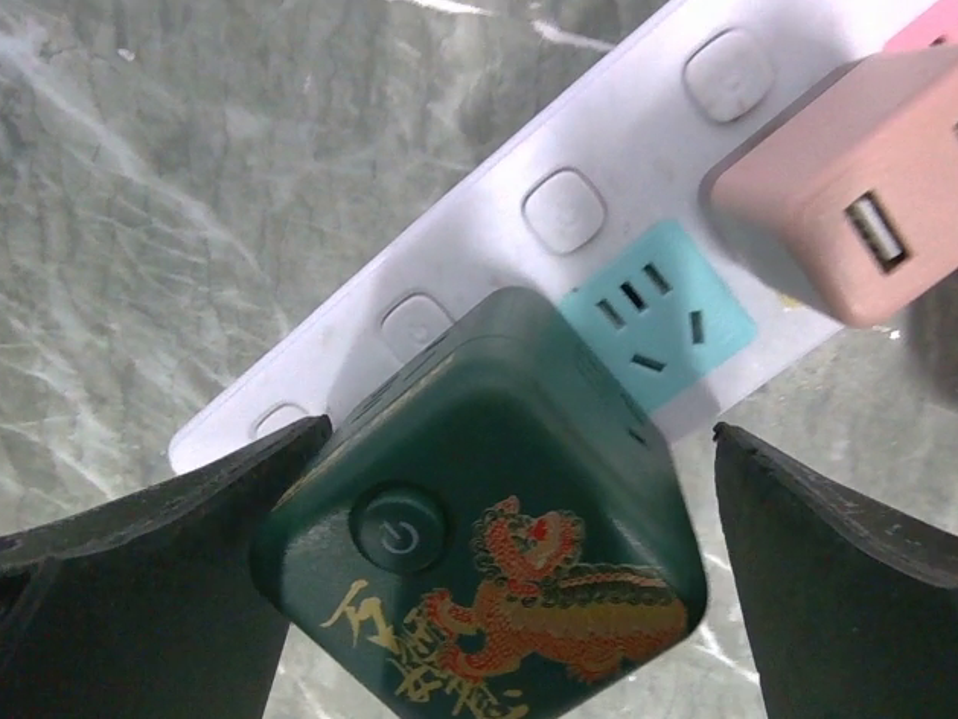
If a vertical crop line were drawn between the green plug and the orange USB adapter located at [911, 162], which side, left or right, should you keep to retain the green plug? left
If the image is covered over from the bottom upward, is the green plug hidden before the orange USB adapter? yes
If the orange USB adapter stays put and the green plug is nudged sideways toward it, is the green plug nudged right or left? right
